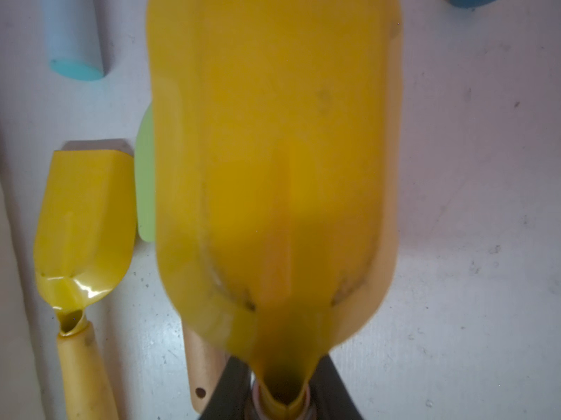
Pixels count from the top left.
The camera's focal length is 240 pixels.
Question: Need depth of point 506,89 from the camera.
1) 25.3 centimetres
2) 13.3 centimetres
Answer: 2) 13.3 centimetres

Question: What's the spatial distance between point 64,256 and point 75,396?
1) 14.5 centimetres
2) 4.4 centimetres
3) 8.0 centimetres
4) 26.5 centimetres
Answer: 3) 8.0 centimetres

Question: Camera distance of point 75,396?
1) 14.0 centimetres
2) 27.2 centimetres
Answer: 1) 14.0 centimetres

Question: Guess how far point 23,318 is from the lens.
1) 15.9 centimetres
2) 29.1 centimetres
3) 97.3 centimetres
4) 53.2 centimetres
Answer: 1) 15.9 centimetres

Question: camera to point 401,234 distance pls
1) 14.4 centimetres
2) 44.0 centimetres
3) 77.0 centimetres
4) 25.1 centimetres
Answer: 1) 14.4 centimetres

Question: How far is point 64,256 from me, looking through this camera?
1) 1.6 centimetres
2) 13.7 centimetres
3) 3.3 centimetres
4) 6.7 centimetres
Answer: 2) 13.7 centimetres

